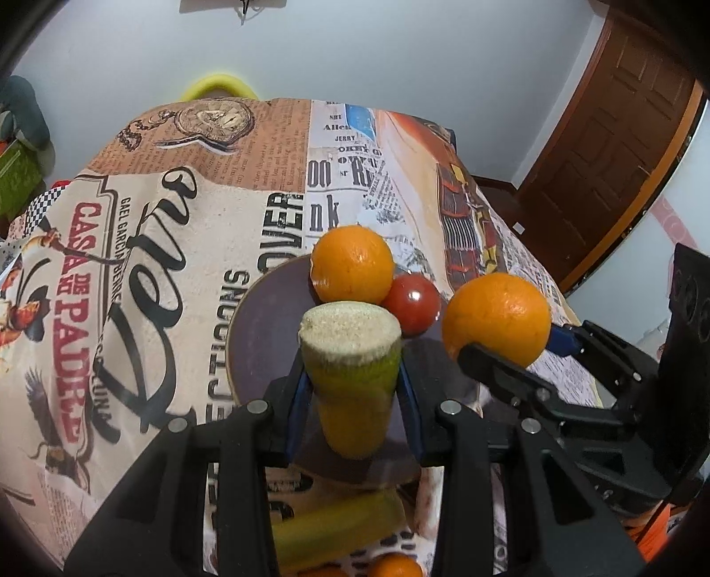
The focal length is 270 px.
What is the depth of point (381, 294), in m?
0.200
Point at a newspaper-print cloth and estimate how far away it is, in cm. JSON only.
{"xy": [122, 293], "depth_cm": 15.4}
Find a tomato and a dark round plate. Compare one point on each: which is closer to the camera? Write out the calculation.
Tomato: at (412, 299), depth ≈ 20.5 cm
Dark round plate: at (262, 345), depth ≈ 17.7 cm
Compare the depths: 17.7 < 20.5
Answer: dark round plate
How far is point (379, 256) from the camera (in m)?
0.194
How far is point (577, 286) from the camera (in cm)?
100.2
